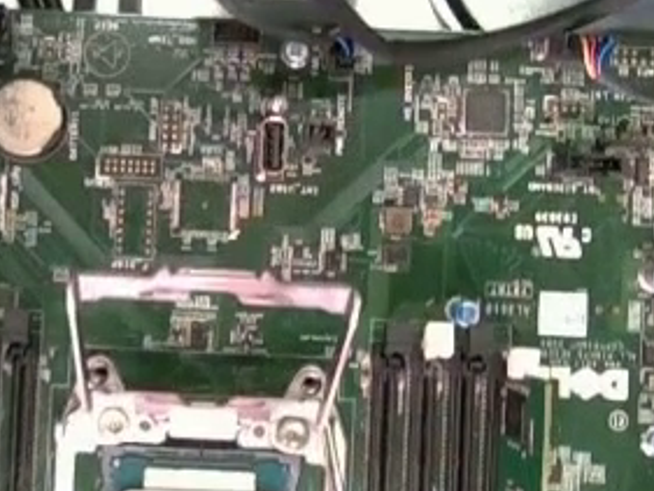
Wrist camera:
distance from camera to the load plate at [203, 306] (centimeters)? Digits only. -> 24.4
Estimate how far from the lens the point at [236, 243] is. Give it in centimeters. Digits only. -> 24.6
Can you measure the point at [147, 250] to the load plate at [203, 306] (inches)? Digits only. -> 0.8
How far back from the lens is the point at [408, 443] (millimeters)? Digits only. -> 248
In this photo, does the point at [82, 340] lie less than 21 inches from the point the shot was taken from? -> Yes
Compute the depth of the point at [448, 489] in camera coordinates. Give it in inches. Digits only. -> 9.8
